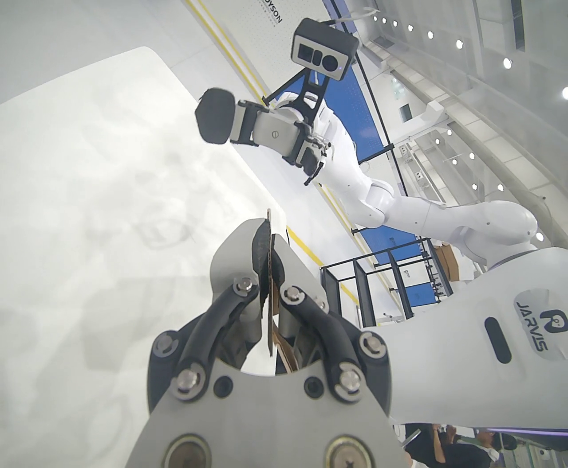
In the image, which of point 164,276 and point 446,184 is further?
point 446,184

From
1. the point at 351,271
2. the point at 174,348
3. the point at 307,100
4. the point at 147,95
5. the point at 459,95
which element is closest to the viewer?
the point at 174,348

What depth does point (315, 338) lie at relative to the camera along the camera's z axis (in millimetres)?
75

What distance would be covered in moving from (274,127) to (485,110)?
5888 mm

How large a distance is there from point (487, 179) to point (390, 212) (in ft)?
17.849

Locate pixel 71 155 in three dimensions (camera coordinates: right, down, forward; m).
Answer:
(-0.260, -0.107, 0.260)

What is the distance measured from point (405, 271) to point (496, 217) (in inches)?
158.55

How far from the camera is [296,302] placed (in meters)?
0.084

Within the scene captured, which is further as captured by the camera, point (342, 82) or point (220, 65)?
point (342, 82)

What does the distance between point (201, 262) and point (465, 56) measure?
6046 mm

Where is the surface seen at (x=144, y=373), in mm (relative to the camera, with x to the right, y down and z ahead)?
(-160, 171, 257)

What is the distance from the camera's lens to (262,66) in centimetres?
235.6

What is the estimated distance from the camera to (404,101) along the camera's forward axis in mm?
4907

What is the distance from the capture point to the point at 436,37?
12.886 ft

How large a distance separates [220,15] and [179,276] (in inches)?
115.38

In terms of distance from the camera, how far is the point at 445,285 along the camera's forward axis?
1.537m

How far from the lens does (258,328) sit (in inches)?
3.67

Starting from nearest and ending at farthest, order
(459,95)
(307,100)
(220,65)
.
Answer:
1. (307,100)
2. (220,65)
3. (459,95)

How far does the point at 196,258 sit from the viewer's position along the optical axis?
15.14 inches

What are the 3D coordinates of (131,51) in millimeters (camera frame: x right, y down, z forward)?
(-278, -370, 390)

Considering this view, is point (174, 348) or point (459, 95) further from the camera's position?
point (459, 95)

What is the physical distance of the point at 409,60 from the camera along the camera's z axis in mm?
4791

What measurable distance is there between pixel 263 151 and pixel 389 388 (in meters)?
2.396
